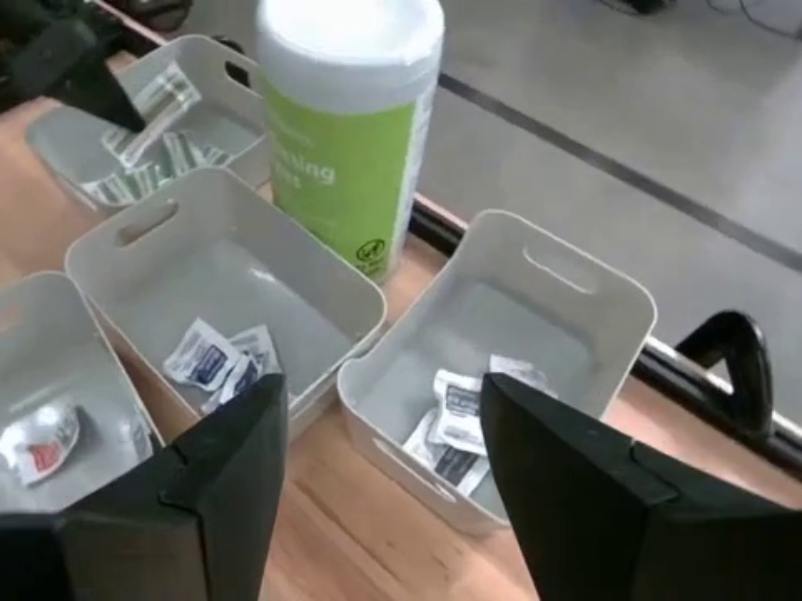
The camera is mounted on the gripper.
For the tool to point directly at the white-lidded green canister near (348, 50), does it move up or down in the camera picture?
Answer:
up
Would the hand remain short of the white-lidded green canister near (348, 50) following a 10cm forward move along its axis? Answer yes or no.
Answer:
yes
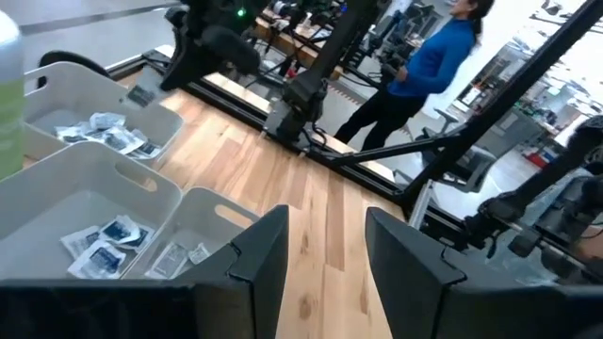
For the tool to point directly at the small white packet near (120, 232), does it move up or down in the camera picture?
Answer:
down
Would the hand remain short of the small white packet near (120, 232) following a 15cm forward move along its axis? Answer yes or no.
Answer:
yes
